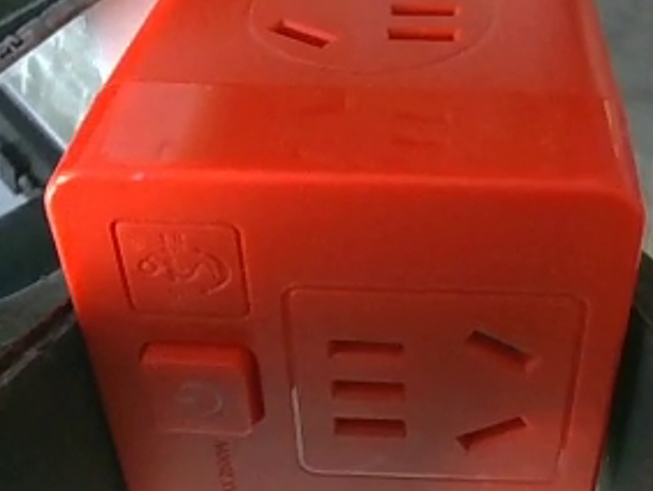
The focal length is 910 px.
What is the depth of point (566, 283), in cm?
9.0
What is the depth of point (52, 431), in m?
0.09
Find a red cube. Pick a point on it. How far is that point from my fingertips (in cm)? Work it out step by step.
Where the fingertips would meet: pixel (374, 228), depth ≈ 14.9 cm
Red cube: pixel (346, 202), depth ≈ 8.6 cm
Forward = object depth - fingertip depth = 8.6 - 14.9 = -6.3 cm
Right of the fingertips ≈ 0.0 cm
Down from the fingertips ≈ -1.0 cm
Total distance = √(forward² + right² + down²) = √((-6.3)² + 0.0² + (-1.0)²) = 6.4 cm
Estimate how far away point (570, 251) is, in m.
0.09
